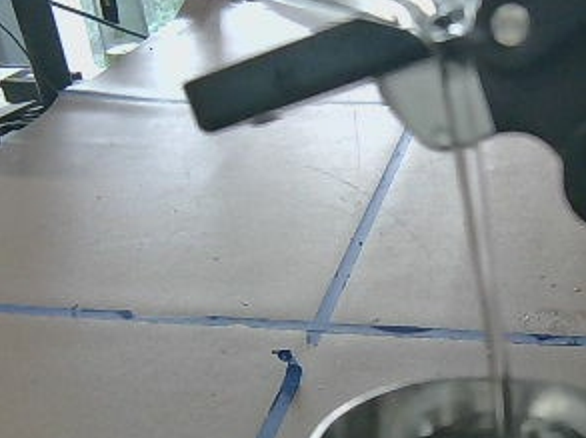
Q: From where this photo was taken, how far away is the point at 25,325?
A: 65.7 cm.
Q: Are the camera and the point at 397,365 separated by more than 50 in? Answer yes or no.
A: No
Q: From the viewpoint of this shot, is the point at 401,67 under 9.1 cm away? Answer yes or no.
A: No
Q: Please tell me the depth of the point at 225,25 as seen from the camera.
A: Estimated at 127.3 cm.
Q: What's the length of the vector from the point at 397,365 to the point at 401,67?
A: About 43.8 cm.
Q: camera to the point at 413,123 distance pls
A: Looks like 14.5 cm.
